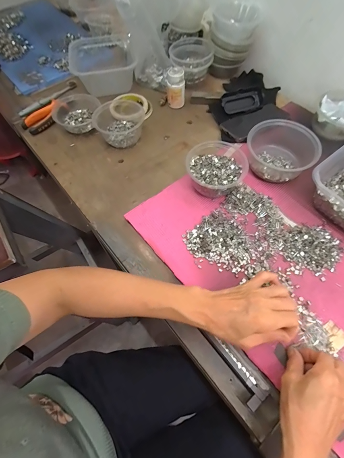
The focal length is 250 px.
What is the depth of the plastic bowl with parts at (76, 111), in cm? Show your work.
Edges: (54, 108), (98, 107)
Actual size ≈ 10.8 cm
Apparent size = √((98 − 54)² + (108 − 107)²) = 44 px
Distance from the camera = focal length × actual size / apparent size = 250 × 10.8 / 44 = 61.4 cm
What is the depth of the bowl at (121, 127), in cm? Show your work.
Edges: (91, 119), (144, 119)
Actual size ≈ 12.4 cm
Apparent size = 144 − 91 = 53 px
Distance from the camera = focal length × actual size / apparent size = 250 × 12.4 / 53 = 58.5 cm
